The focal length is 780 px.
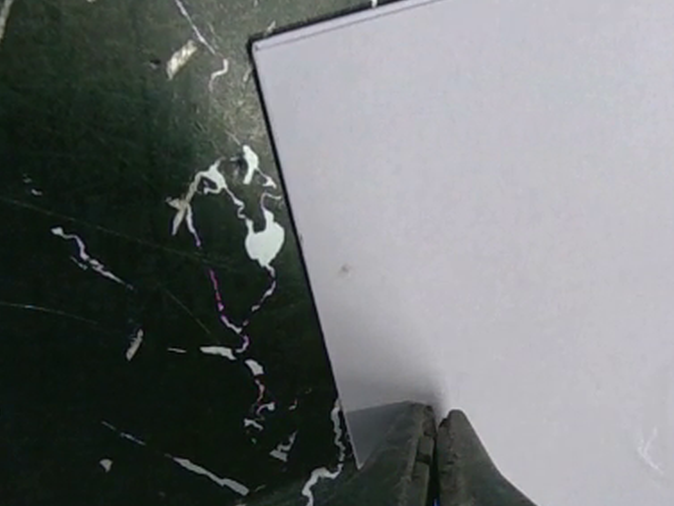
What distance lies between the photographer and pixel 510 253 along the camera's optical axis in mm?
135

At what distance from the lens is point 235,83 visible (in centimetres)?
10.3

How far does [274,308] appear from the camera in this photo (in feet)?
0.399

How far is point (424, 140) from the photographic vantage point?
11.8cm

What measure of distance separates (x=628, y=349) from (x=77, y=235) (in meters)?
0.115

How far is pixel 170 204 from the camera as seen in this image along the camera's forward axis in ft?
0.352

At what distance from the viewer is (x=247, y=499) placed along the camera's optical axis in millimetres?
139

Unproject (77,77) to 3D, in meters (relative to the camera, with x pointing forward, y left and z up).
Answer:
(0.096, 0.029, 0.020)

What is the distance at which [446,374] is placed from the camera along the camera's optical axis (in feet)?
0.469

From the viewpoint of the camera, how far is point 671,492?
7.84 inches

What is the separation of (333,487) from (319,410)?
0.81 inches

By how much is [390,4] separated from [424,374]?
66 millimetres

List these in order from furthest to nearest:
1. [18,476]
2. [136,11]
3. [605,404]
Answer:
[605,404]
[18,476]
[136,11]

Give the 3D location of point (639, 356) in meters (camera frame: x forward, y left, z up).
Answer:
(0.164, -0.068, -0.023)

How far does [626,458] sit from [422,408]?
2.91 inches

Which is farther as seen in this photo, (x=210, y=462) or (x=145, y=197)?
(x=210, y=462)

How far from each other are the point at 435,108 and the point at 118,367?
0.060 metres

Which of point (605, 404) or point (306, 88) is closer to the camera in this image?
point (306, 88)

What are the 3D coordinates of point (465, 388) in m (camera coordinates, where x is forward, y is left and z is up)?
(0.147, -0.025, -0.026)

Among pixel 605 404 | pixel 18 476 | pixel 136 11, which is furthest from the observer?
pixel 605 404

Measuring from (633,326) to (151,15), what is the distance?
0.114 m

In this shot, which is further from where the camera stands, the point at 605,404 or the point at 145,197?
the point at 605,404

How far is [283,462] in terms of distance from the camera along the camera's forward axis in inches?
5.43
